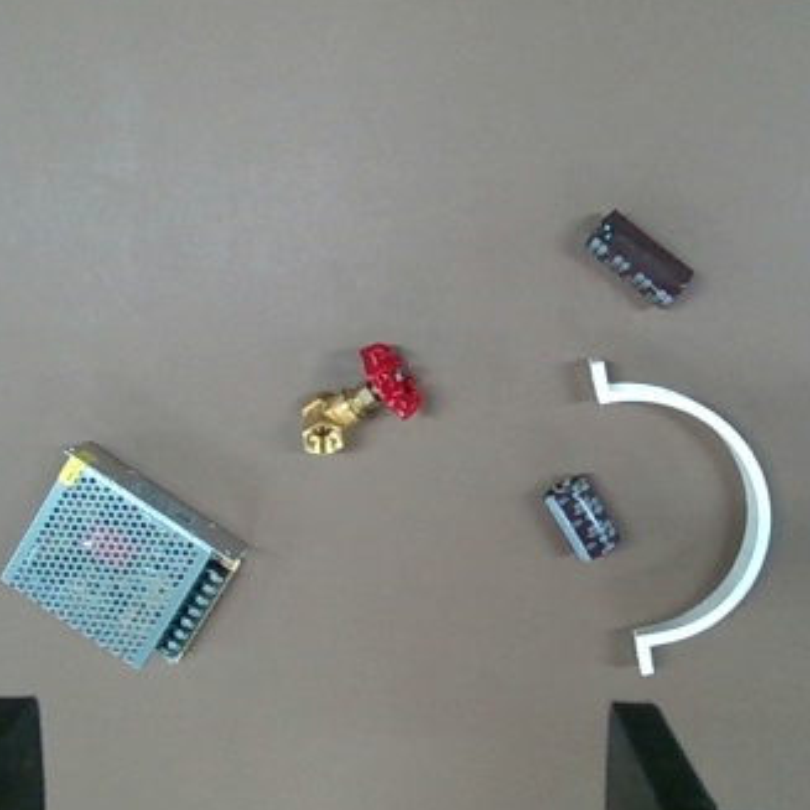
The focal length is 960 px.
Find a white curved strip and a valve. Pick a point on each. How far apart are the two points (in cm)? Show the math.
White curved strip: pixel (727, 598), depth ≈ 58.4 cm
Valve: pixel (330, 412), depth ≈ 58.9 cm
Offset in the image plane ≈ 26.7 cm
Depth offset = 58.9 - 58.4 = 0.5 cm
Straight-line distance = sqrt(offset in the image plane^2 + depth offset^2) = sqrt(26.7^2 + 0.5^2) = 26.7 cm
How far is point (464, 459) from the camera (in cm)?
61.4
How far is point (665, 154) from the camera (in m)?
0.58
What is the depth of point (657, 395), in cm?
57.8
